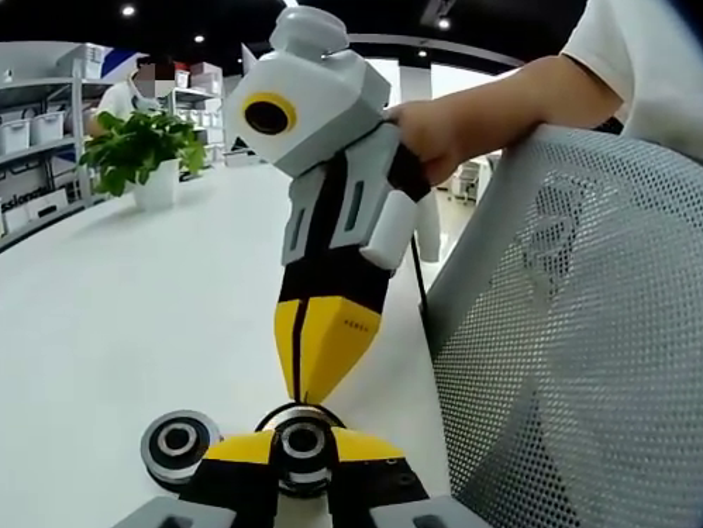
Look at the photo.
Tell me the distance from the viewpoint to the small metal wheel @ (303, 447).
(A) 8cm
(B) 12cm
B
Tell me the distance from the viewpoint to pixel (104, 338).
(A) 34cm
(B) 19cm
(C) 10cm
B
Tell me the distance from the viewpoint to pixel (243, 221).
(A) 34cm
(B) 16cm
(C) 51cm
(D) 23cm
C
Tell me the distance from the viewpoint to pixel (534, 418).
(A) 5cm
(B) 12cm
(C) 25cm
B
